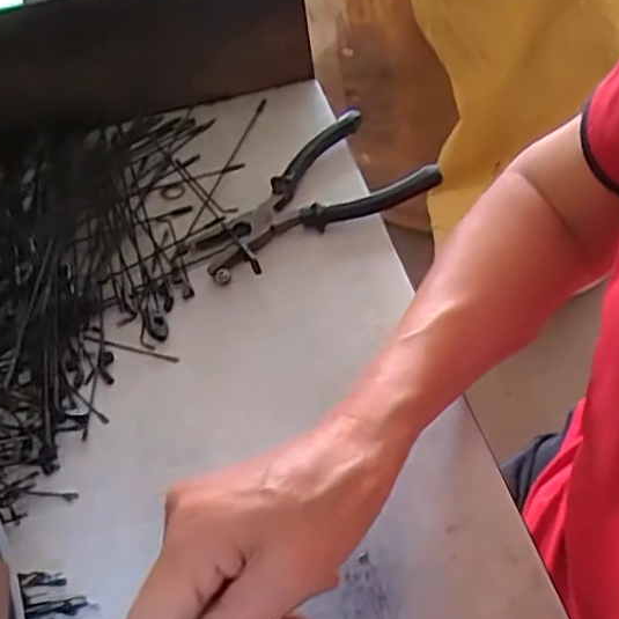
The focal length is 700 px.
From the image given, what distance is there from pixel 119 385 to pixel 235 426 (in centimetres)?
7.9

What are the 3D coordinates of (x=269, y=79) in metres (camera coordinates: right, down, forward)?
(-0.052, -0.297, 0.903)

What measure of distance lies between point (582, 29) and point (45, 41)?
30.80 inches

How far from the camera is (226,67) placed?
78.8cm

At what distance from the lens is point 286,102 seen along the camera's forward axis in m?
0.60

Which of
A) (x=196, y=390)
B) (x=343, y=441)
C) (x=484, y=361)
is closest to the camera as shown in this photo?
(x=343, y=441)

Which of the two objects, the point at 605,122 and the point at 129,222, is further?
the point at 129,222

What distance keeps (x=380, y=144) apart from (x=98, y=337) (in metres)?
1.01

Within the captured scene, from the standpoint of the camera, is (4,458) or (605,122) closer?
(605,122)

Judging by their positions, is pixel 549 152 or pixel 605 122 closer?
pixel 605 122

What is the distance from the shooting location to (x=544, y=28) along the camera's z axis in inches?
39.55

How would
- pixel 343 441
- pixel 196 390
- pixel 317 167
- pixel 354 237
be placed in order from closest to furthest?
pixel 343 441 → pixel 196 390 → pixel 354 237 → pixel 317 167

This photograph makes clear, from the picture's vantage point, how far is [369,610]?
32.6 cm

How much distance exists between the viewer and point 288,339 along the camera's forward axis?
43.5 cm

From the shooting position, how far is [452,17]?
3.362ft

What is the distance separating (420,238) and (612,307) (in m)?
0.84

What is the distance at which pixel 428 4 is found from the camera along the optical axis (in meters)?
1.03

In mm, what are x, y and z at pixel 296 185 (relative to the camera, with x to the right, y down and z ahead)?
(-9, -90, 511)

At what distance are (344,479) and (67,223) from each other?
32.9cm

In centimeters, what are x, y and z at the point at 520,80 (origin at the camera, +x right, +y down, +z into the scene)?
(33.7, -36.7, 111.7)

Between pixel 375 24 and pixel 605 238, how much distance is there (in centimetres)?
87.5

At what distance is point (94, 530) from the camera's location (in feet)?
1.21

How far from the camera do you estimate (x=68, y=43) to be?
539 mm
